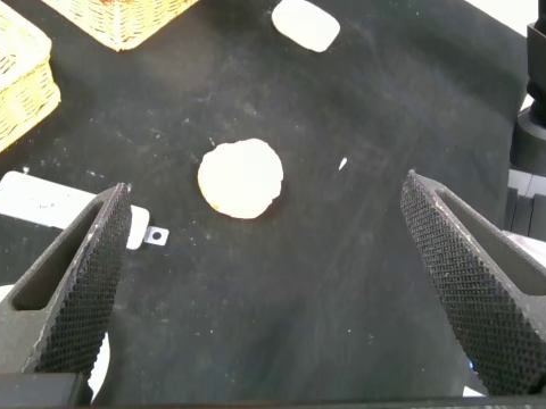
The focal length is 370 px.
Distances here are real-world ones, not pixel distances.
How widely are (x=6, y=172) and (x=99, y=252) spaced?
287mm

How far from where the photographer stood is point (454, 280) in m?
0.098

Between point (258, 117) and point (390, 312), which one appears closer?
point (390, 312)

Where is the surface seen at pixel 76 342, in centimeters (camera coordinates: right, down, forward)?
(-4.3, 3.0, 7.7)

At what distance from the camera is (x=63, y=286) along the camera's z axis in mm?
75

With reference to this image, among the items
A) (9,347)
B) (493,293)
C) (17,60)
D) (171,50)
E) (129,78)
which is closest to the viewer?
(9,347)

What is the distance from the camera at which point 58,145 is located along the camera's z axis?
0.327m

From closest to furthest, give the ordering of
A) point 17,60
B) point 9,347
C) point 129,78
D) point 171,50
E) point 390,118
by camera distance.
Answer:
point 9,347
point 17,60
point 129,78
point 171,50
point 390,118

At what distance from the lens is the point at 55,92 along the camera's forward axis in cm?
33.4

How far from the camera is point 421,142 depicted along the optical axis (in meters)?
0.481

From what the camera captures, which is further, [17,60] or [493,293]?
[17,60]

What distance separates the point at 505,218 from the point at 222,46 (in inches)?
17.07

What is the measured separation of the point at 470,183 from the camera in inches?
18.69

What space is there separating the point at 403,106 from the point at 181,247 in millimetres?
350

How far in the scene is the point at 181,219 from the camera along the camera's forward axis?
1.101 ft

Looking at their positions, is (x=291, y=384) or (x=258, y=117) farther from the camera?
(x=258, y=117)

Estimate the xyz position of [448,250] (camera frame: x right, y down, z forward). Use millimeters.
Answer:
(45, 12, 99)

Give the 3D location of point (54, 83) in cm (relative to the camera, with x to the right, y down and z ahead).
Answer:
(-20.8, -11.5, 32.8)

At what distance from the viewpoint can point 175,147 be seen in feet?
1.206

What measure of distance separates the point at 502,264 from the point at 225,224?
27.6cm

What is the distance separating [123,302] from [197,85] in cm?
25.1

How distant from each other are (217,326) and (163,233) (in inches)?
3.71

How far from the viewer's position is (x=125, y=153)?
1.136 ft
